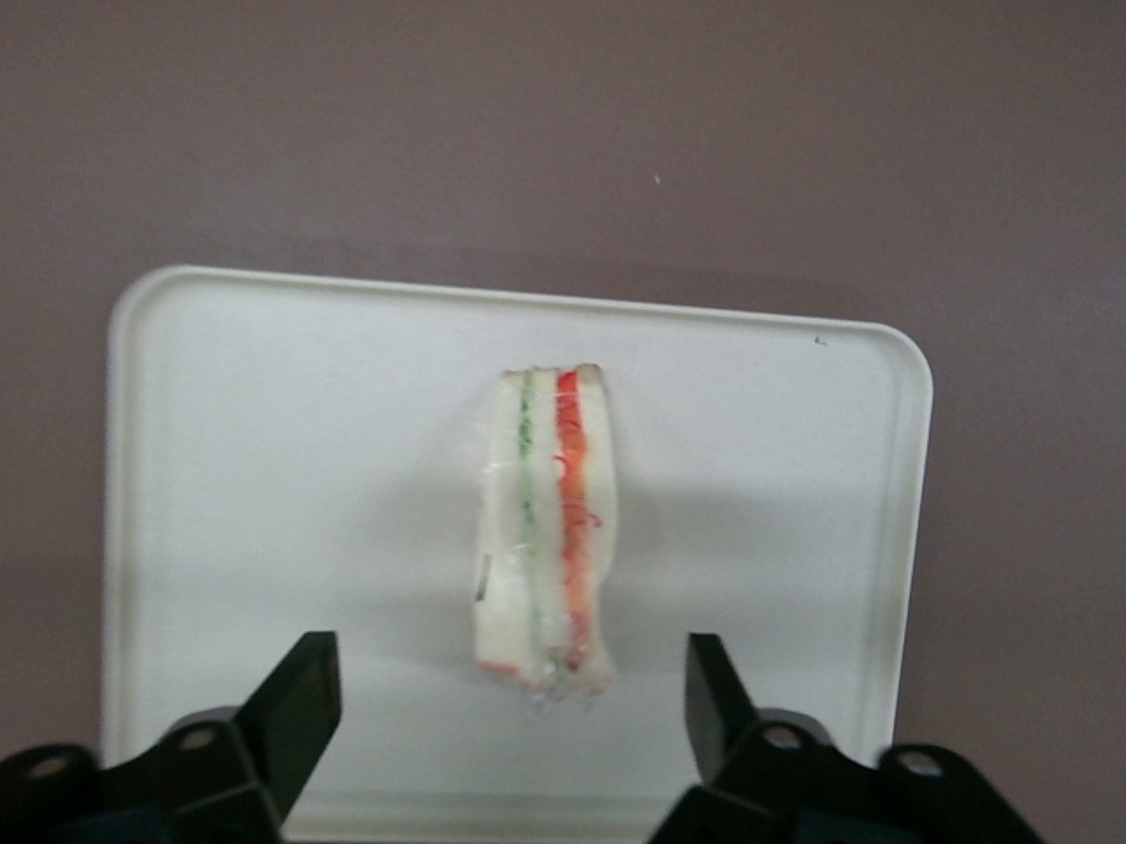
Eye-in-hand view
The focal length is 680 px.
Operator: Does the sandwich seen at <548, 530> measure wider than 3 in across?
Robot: Nope.
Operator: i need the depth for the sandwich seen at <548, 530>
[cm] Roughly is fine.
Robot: The sandwich seen at <548, 530> sits about 29 cm away.
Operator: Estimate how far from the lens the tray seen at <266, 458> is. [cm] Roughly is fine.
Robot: 31 cm.
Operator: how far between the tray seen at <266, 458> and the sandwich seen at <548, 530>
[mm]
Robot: Around 136 mm, point to point.
